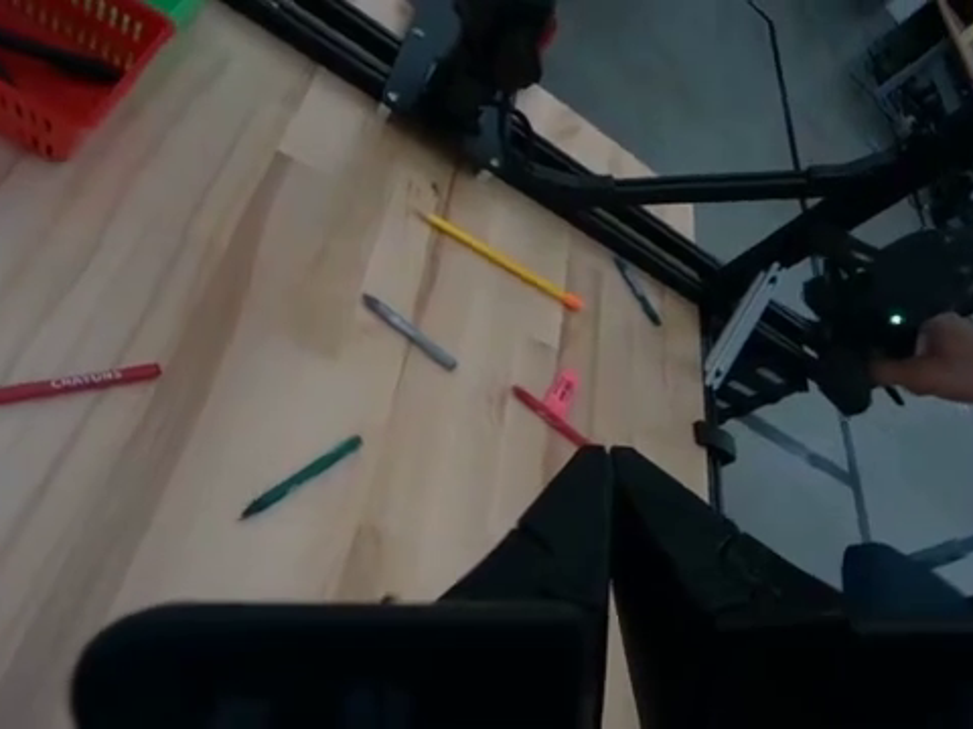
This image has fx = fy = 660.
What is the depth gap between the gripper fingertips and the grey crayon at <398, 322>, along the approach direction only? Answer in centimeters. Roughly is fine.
38
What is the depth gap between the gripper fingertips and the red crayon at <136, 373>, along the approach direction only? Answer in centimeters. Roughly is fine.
25
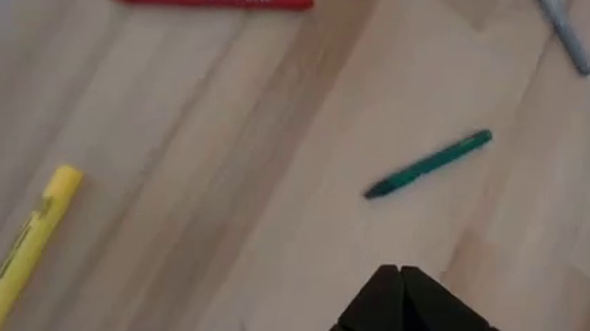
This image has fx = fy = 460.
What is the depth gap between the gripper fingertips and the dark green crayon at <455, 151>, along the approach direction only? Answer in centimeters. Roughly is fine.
16
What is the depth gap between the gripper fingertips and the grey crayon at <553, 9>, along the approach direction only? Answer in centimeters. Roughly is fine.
23
